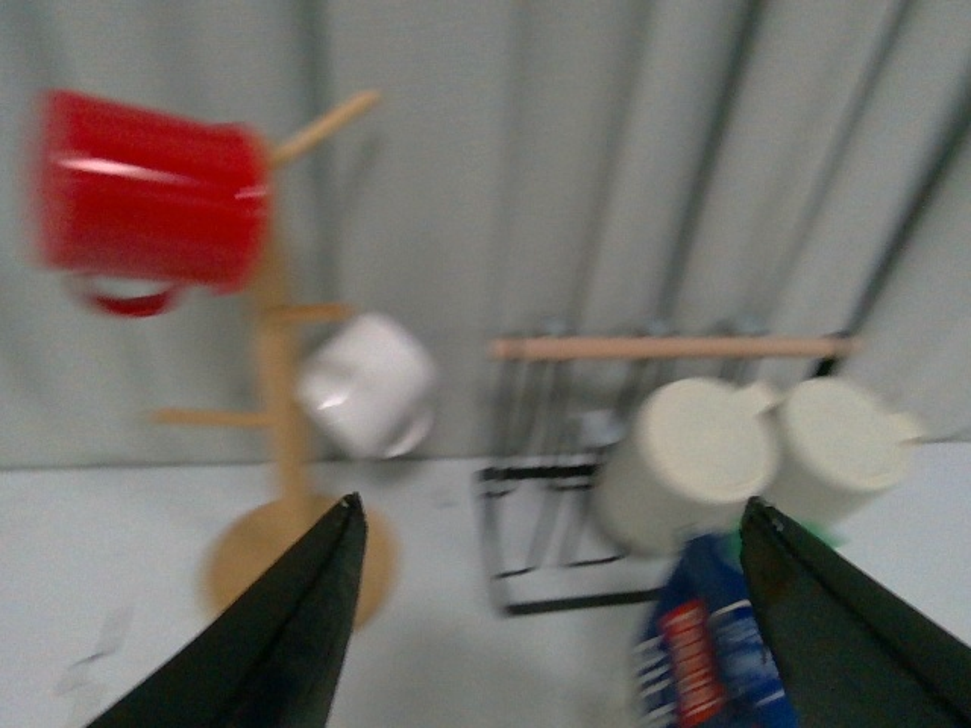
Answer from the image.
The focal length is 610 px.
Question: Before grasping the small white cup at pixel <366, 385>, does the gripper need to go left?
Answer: yes

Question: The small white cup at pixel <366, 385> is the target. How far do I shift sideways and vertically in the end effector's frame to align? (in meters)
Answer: Shift 0.076 m to the left and 0.108 m down.

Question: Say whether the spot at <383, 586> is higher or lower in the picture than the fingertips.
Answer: In the picture, the spot at <383, 586> appears lower than the fingertips.

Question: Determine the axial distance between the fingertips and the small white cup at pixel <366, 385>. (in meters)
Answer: 0.216 m in the pointing direction.

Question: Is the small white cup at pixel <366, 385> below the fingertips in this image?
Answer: No.

